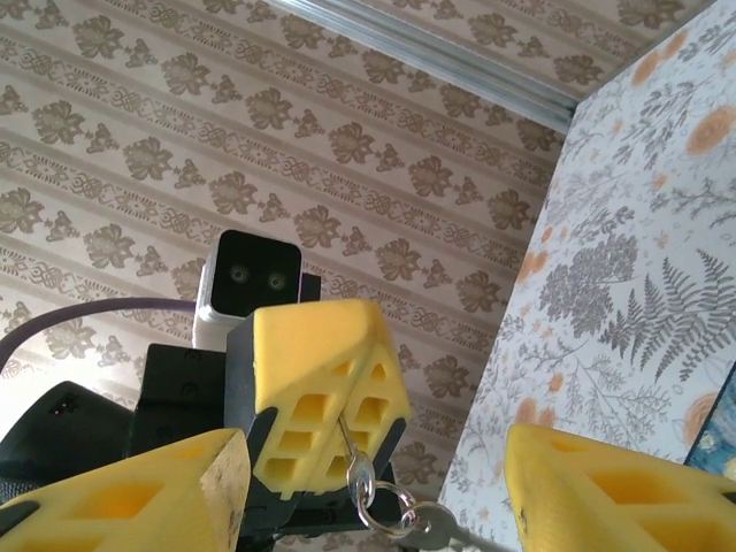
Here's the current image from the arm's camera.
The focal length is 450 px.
The distance from the fingertips to the key seen at (345, 444) is two inches.
